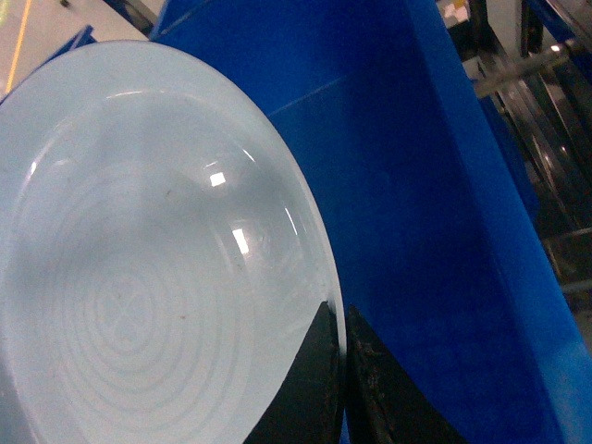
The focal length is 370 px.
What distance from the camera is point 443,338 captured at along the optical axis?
0.954ft

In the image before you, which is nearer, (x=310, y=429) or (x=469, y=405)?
(x=310, y=429)

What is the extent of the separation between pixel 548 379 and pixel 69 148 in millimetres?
185

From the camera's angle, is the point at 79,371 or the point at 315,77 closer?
the point at 79,371

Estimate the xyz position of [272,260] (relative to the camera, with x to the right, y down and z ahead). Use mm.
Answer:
(-9, 9, 114)

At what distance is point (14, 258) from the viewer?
15.1cm

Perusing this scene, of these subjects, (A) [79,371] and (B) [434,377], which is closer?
(A) [79,371]

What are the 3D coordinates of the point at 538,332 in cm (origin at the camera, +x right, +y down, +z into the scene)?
(7.6, 3.3, 11.8)

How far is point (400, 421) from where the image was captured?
0.062 metres

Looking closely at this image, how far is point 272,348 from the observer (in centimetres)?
11.1

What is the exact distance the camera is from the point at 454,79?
0.180 metres

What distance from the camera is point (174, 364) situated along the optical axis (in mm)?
126

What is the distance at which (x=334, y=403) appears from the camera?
0.252ft

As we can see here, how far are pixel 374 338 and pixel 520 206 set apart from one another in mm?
94

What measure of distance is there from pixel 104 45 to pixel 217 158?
0.051 meters

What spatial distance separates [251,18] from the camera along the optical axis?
1.270 feet

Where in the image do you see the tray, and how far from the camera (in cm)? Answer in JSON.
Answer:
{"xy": [157, 268], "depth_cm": 13.1}

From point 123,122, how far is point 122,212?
0.033 metres
